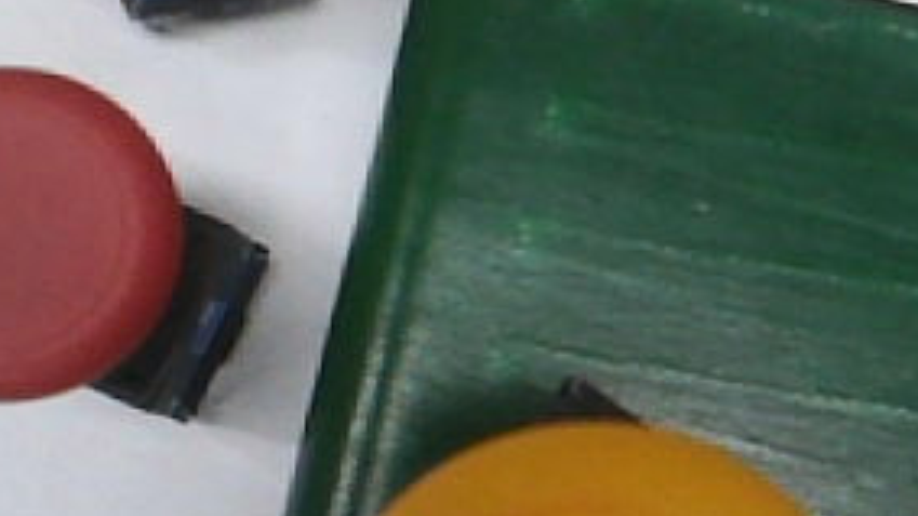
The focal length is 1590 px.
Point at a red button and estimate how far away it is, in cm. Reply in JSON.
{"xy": [8, 222], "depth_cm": 17.9}
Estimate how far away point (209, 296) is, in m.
0.223
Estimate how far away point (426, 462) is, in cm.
18.8
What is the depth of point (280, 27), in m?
0.259
